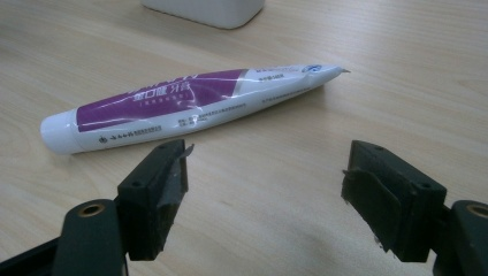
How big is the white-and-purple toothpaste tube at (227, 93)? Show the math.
Real size ≈ 19.1 cm
Opposite edges: (43, 140), (338, 66)
Size in pixels = √((338 − 43)² + (140 − 66)²) = 304 px
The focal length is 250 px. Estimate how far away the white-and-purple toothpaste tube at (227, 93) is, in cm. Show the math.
Depth = focal length × real size / size in pixels = 250 × 19.1 / 304 = 15.7 cm
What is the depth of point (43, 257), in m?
0.058
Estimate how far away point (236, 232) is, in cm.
13.6
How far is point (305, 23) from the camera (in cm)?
24.5
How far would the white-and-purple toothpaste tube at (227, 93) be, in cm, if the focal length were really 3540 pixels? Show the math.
Depth = focal length × real size / size in pixels = 3540 × 19.1 / 304 = 222.4 cm
